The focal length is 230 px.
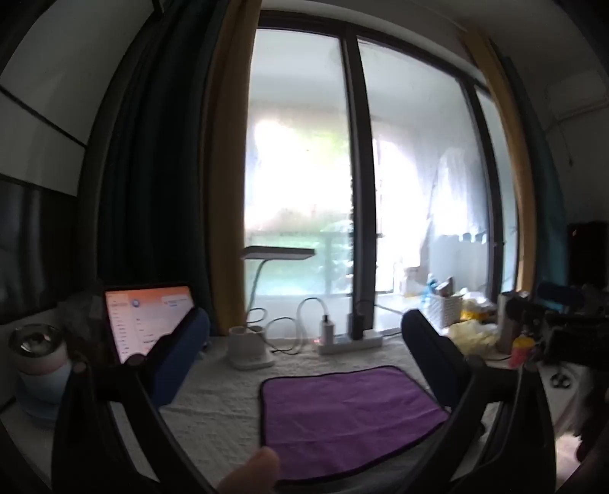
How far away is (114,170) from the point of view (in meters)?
0.470

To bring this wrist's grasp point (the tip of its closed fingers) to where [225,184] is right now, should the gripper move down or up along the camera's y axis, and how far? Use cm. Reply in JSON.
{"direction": "up", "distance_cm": 19.5}

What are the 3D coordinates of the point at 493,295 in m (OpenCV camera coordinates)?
(1.047, 0.272, 0.936)

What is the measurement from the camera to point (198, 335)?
94mm

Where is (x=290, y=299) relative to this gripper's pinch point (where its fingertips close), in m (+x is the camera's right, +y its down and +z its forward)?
(-0.041, 0.145, 0.640)

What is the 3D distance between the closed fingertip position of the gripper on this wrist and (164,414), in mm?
343

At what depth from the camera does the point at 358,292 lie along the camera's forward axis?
2.582ft

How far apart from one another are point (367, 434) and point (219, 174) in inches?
24.93

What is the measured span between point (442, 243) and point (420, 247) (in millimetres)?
141

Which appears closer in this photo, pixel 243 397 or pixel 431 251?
pixel 243 397

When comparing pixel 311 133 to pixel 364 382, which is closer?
pixel 364 382

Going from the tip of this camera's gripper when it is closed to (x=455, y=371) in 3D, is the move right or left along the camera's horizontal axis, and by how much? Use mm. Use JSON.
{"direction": "right", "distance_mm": 55}

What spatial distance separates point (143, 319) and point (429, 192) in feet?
3.539

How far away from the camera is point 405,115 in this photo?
84.4 centimetres

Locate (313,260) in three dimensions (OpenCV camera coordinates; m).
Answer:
(0.037, 0.047, 0.789)

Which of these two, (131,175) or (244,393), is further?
(131,175)

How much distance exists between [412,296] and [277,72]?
107.9 cm

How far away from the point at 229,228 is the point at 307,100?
600mm

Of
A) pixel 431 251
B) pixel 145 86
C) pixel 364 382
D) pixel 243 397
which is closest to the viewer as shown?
pixel 243 397

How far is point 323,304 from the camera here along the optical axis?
79.4 cm

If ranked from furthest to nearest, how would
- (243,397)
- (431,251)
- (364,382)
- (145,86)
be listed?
(431,251) > (145,86) > (364,382) > (243,397)

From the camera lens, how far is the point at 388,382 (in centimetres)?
38.7

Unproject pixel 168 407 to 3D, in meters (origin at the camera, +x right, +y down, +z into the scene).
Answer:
(-0.223, 0.268, 0.266)

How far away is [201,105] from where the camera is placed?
0.503m

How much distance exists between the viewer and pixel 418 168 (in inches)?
33.66

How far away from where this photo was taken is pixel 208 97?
0.506m

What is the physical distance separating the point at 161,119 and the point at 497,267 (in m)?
1.590
